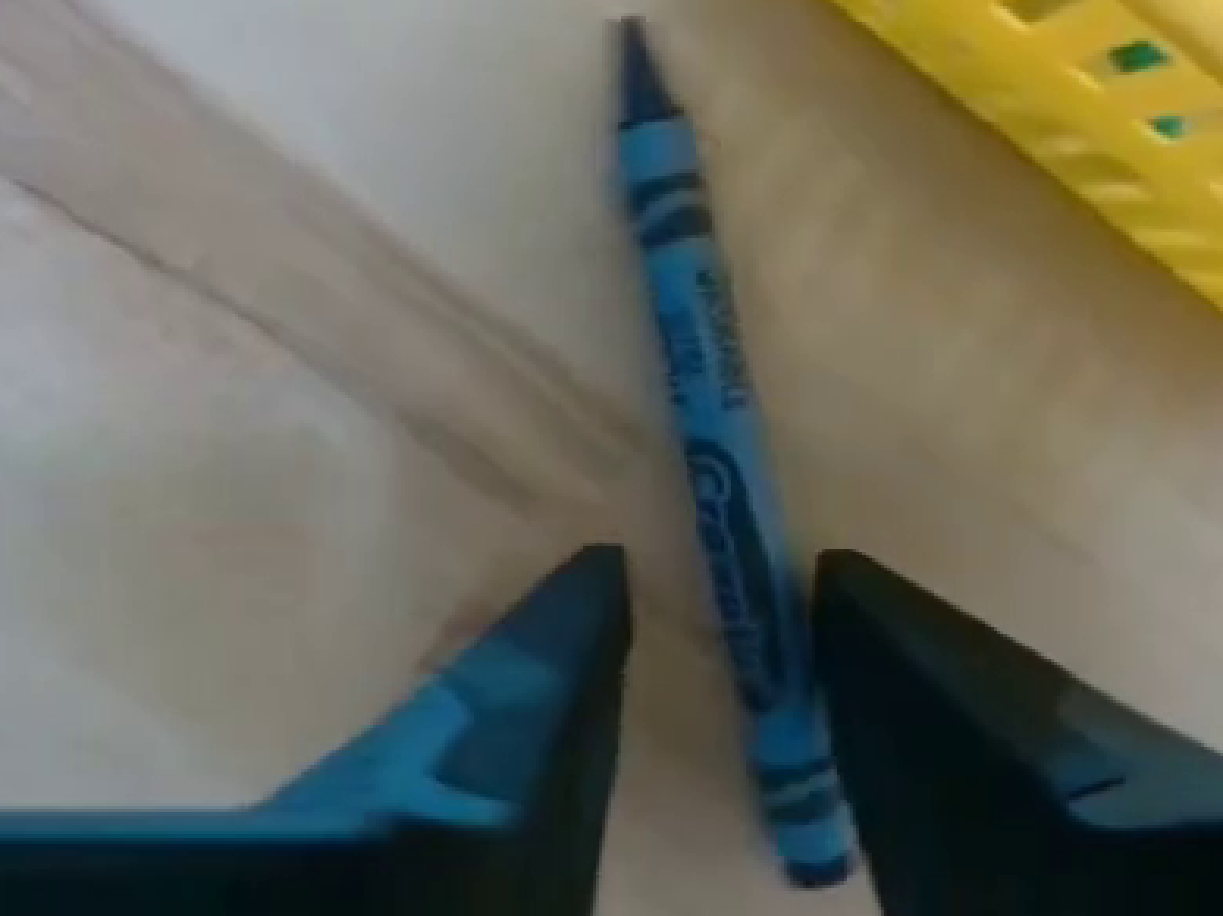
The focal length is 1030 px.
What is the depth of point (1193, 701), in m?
0.100
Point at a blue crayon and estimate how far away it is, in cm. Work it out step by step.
Position in the image: (741, 519)
Endpoints: (627, 20), (820, 883)
Apparent size = √((820 − 627)² + (883 − 20)²) = 884 px
Physical size ≈ 8.0 cm
Distance from the camera = focal length × physical size / apparent size = 1030 × 8.0 / 884 = 9.3 cm
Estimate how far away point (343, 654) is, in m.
0.091
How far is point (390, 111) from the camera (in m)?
0.085
